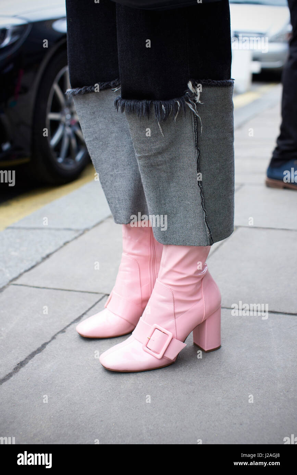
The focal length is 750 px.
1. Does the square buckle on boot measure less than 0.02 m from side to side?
Nope
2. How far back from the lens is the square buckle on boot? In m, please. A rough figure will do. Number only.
1.2
